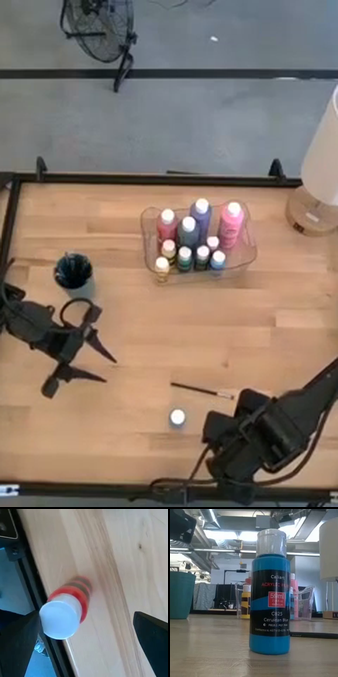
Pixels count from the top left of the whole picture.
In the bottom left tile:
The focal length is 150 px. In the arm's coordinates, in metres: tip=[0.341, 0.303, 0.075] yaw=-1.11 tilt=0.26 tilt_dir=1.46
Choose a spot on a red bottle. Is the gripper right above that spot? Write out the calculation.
Red bottle: pixel (66, 609)
Spot straight below the gripper: (90, 611)
Gap right in the picture: about -0.013 m
Gap up in the picture: about 0.010 m
Picture right, in the arm's axes = (cos(yaw), sin(yaw)) = (cos(-1.11), sin(-1.11)) = (0.445, -0.896)
Picture up, in the arm's axes = (-sin(yaw), cos(yaw)) = (0.896, 0.445)
Move = gap right * picture right + gap up * picture up = -0.013 * (0.445, -0.896) + 0.010 * (0.896, 0.445) = (0.003, 0.016) m
Goal = tip + move = (0.341, 0.303) + (0.003, 0.016) = (0.344, 0.319) m
Length of the move = sqrt(0.003^2 + 0.016^2) = 0.016 m
Lined up (within 0.02 m)? 0.016 < 0.02, so yes
